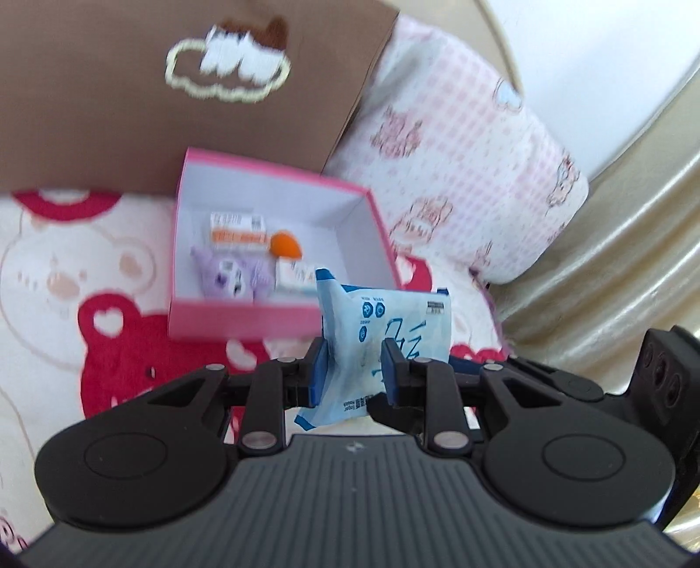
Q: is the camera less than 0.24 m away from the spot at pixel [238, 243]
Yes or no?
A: No.
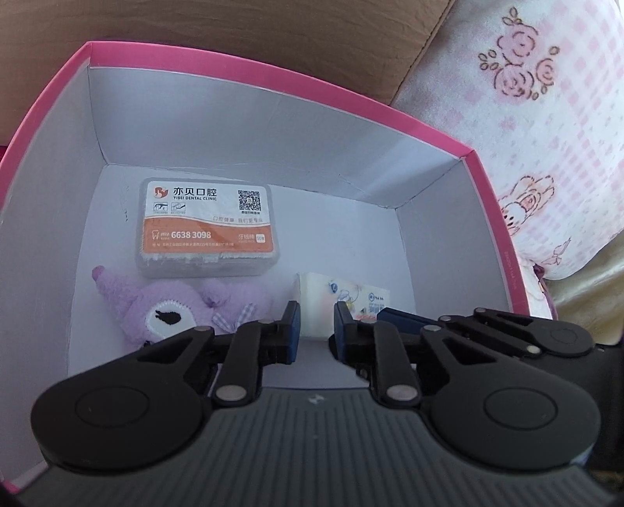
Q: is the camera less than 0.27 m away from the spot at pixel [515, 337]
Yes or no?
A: Yes.
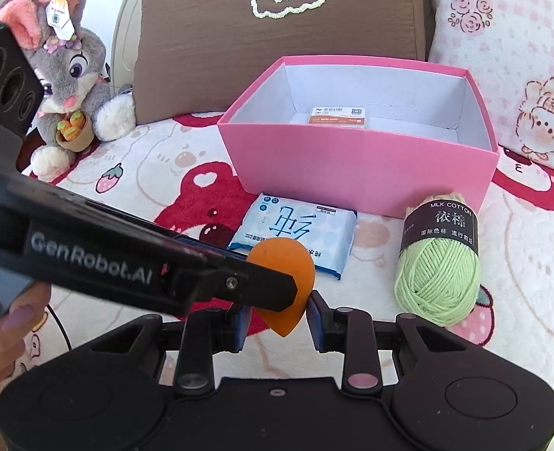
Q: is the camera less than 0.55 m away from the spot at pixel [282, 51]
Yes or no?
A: Yes.
